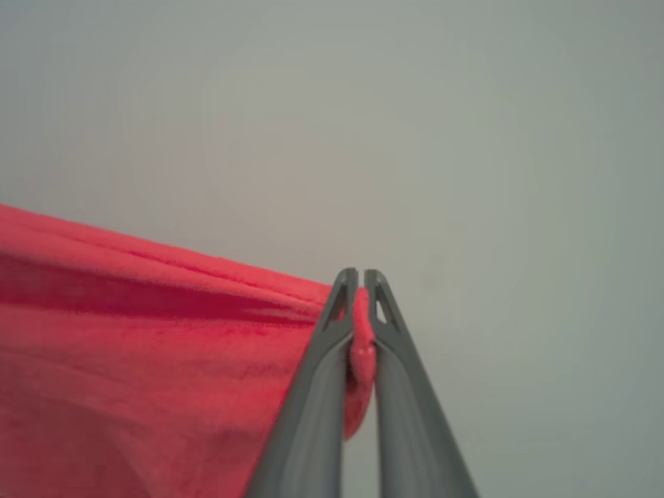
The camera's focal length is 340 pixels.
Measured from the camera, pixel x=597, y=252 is 17 cm away.
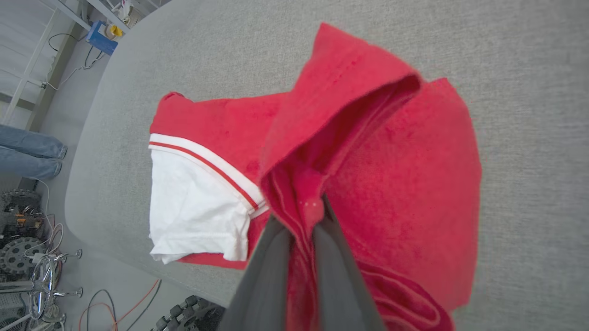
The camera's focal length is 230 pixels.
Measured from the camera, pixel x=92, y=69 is 159 cm away.
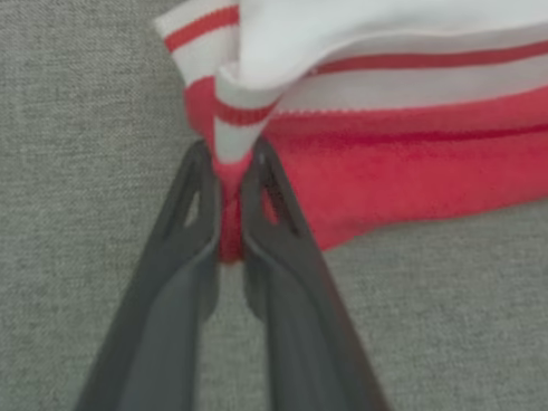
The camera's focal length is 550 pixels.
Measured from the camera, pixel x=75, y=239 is 13 cm away.
